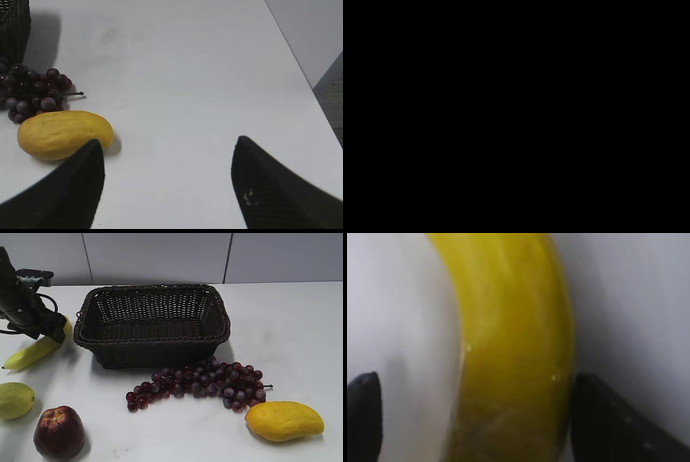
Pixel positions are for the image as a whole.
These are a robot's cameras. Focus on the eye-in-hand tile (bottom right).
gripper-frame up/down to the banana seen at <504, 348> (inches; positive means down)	-0.9
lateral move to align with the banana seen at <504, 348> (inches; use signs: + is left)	-0.3
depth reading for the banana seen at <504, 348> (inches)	4.2
